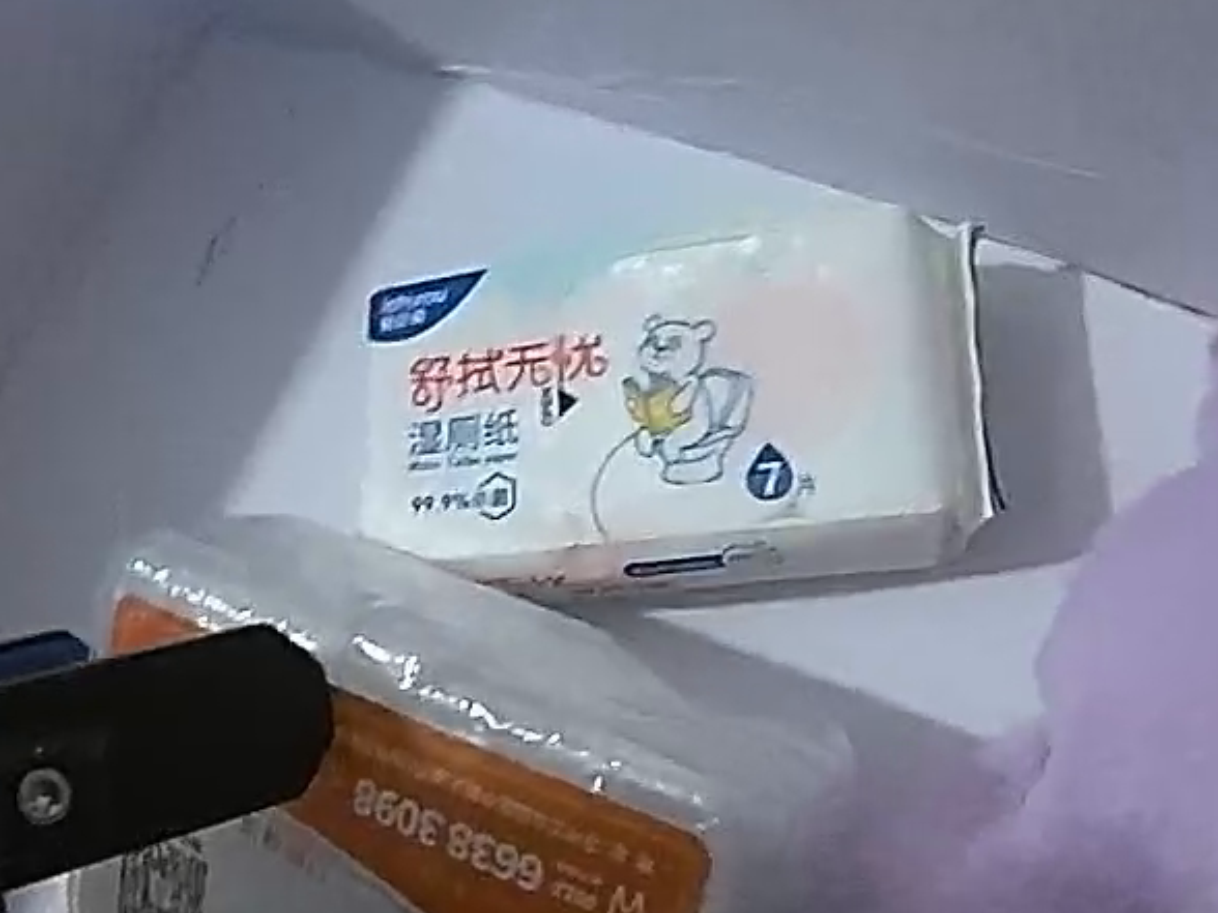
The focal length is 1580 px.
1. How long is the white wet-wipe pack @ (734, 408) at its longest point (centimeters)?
7.6
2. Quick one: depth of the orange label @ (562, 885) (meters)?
0.138
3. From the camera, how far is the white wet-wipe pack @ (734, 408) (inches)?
7.1
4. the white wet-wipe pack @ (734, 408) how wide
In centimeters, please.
4.2
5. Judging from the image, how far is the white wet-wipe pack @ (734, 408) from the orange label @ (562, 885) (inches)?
2.6
